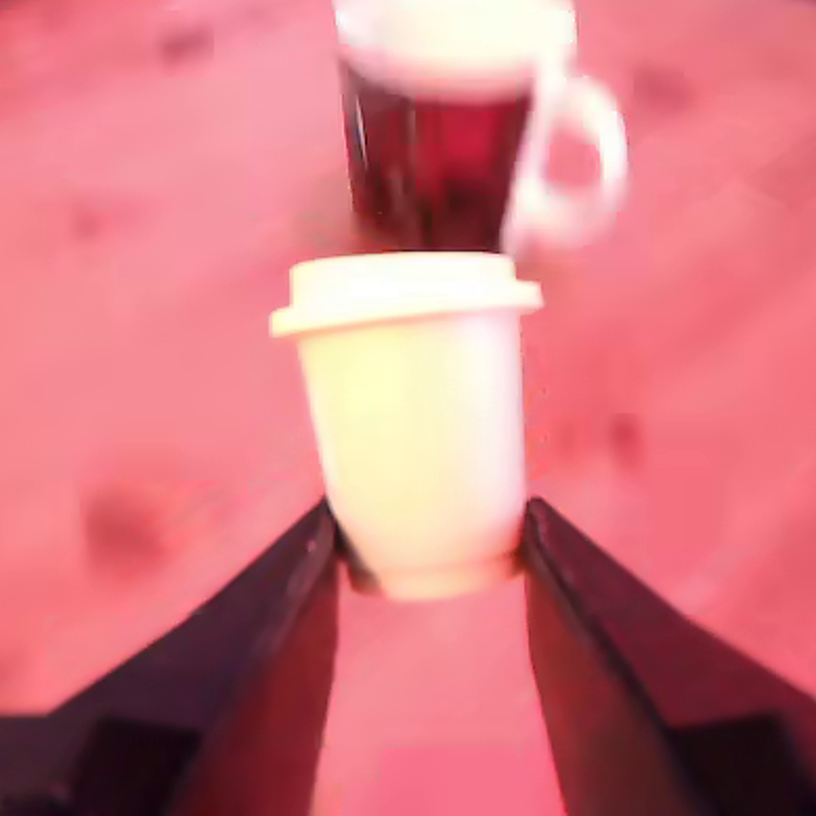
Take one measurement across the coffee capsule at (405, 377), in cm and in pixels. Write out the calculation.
Real span ≈ 4.1 cm
Edge pixels: (405, 252), (405, 598)
Span in pixels = 598 - 252 = 346 px
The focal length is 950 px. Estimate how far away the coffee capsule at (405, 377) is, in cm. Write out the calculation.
Depth = focal length · real span / span in pixels = 950 · 4.1 / 346 = 11.3 cm
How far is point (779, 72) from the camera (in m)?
0.458
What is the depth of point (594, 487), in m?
0.269
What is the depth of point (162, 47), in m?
0.456
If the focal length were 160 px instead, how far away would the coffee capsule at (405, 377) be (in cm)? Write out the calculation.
Depth = focal length · real span / span in pixels = 160 · 4.1 / 346 = 1.9 cm
